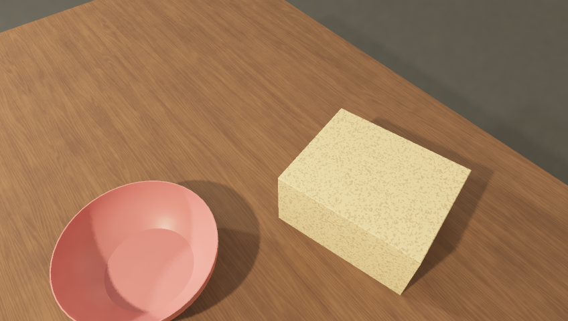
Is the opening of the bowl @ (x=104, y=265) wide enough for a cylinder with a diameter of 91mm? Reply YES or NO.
YES

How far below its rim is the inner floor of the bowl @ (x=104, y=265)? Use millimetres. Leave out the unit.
55

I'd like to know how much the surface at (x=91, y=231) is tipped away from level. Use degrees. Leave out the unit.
57

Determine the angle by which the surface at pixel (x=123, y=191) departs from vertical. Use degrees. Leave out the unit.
8

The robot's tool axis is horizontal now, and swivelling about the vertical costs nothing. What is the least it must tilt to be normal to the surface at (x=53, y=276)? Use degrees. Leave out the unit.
7

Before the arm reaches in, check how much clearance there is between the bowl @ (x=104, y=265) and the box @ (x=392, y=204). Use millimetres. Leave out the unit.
80

